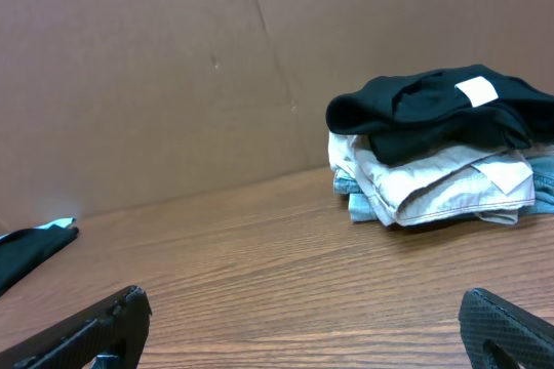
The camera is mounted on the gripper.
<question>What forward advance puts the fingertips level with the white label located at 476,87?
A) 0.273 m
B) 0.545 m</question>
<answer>A</answer>
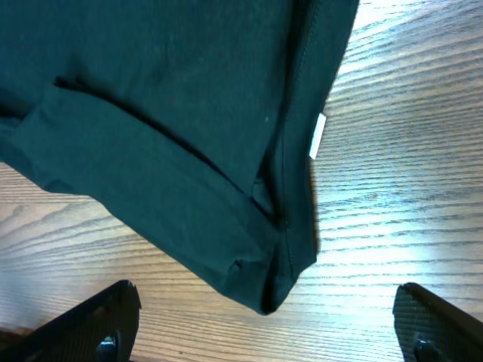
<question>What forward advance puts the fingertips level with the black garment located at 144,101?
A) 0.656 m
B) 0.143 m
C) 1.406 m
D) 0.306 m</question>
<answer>B</answer>
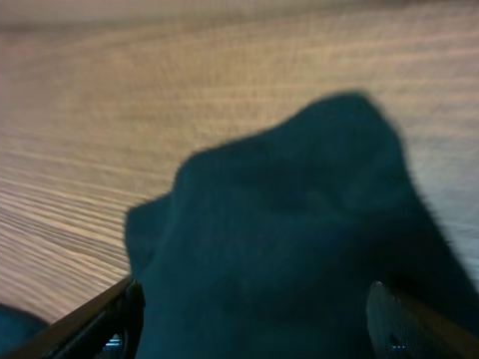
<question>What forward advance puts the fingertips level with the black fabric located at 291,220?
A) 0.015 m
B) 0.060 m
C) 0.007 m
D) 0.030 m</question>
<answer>B</answer>
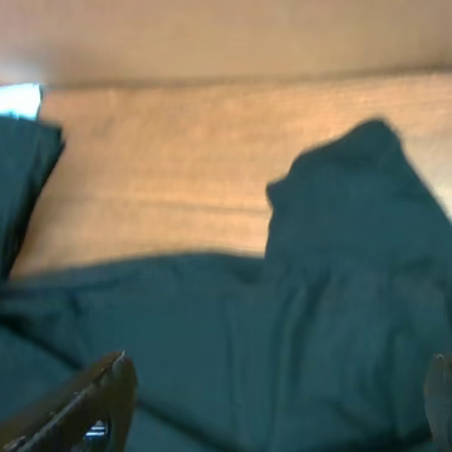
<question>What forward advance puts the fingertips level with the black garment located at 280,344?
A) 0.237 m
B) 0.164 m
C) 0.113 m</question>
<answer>A</answer>
